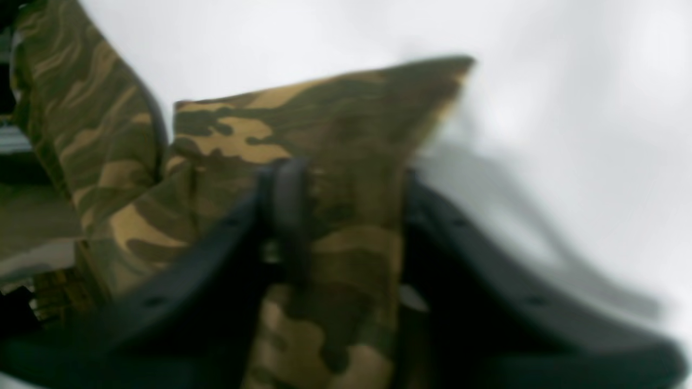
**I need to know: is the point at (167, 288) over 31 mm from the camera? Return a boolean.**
true

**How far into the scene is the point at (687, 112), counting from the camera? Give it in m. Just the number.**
0.079

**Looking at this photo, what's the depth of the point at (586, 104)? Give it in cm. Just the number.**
9.1

